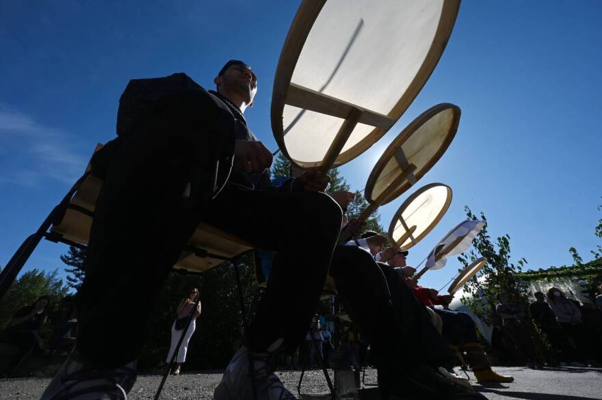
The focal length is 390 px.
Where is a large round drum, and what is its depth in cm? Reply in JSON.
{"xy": [412, 153], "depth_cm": 148.3}
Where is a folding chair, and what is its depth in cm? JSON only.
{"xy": [313, 342], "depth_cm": 126.5}
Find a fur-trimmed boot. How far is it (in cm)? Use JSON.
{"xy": [482, 365], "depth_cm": 209.9}
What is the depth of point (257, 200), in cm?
83.9
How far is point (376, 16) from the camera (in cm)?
93.4
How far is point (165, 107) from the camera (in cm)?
61.8
